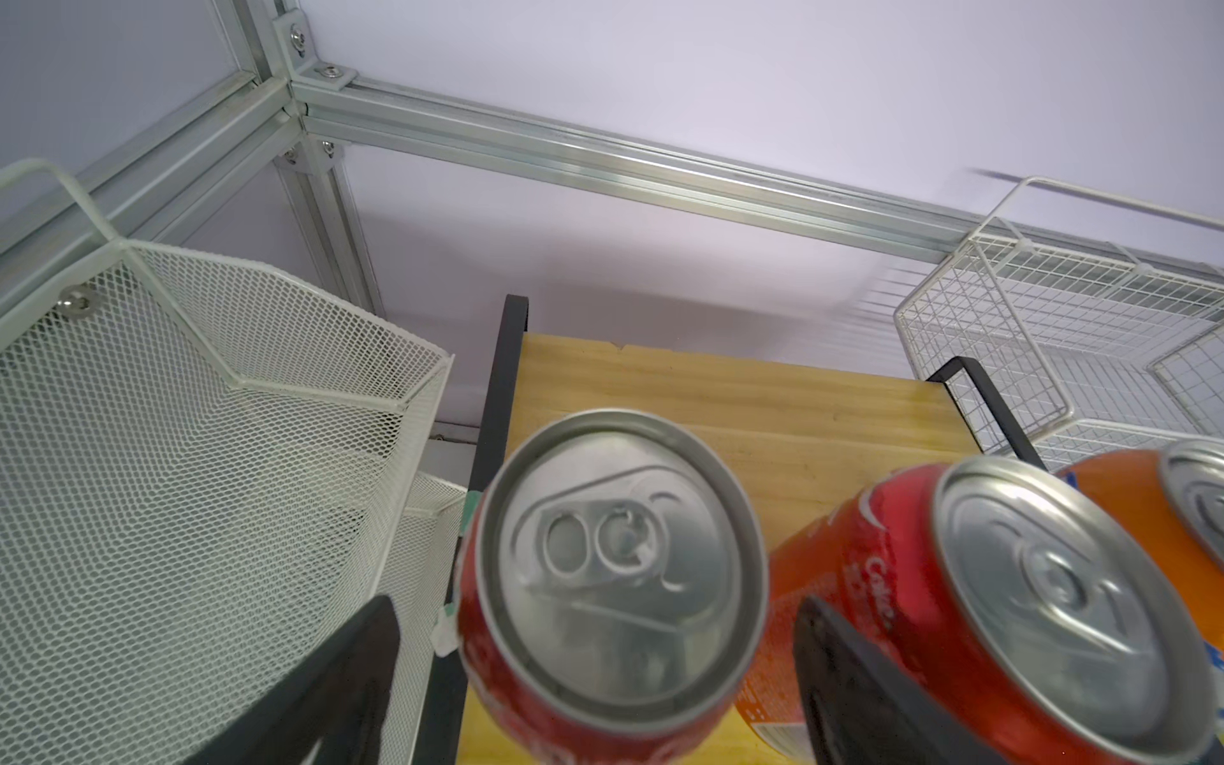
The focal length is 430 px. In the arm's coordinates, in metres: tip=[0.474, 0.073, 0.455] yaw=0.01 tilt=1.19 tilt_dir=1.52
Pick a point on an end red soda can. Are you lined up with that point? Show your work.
End red soda can: at (616, 575)
Spot straight below the gripper: (597, 625)
Error right in the image ≈ -0.001 m
Error up in the image ≈ 0.001 m
Image right, in the arm's axes = (cos(yaw), sin(yaw)) = (cos(0.01), sin(0.01)) = (1.000, 0.010)
Image up, in the arm's axes = (-sin(yaw), cos(yaw)) = (-0.010, 1.000)
Move = error right × image right + error up × image up = -0.001 × (1.000, 0.010) + 0.001 × (-0.010, 1.000) = (-0.001, 0.001) m
Target = tip + move = (0.474, 0.073) + (-0.001, 0.001) = (0.473, 0.074) m
Length of the move = √((-0.001)² + 0.001²) = 0.001 m
Lined up (within 0.02 m)? 0.001 < 0.02, so yes
